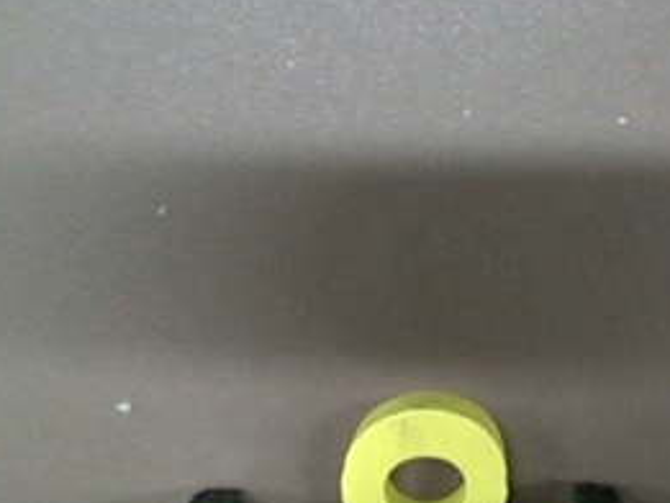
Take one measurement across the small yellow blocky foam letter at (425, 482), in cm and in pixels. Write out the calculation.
Real span: about 2.4 cm
Edges: (342, 482), (506, 482)
Span in pixels = 506 - 342 = 164 px
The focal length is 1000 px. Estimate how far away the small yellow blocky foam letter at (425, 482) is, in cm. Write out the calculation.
Distance from the camera = focal length * real span / span in pixels = 1000 * 2.4 / 164 = 14.6 cm
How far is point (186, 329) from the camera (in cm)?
15.0
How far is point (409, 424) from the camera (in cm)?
14.5
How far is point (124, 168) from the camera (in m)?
0.147
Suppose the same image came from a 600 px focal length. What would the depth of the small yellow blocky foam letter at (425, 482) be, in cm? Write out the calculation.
Distance from the camera = focal length * real span / span in pixels = 600 * 2.4 / 164 = 8.8 cm
